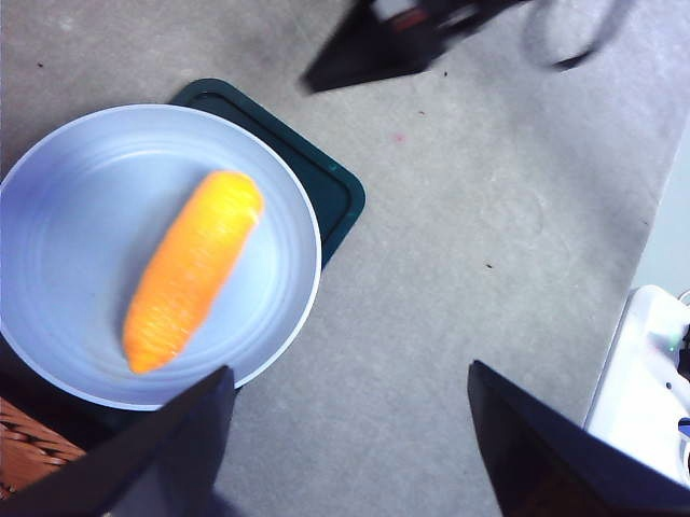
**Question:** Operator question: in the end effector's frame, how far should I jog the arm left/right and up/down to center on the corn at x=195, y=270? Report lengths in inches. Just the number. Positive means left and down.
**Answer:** (3.9, 1.7)

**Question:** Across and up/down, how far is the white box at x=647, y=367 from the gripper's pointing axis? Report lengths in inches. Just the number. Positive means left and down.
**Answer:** (-10.1, 6.6)

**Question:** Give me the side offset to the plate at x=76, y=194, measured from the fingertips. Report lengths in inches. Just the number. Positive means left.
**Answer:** 7.3

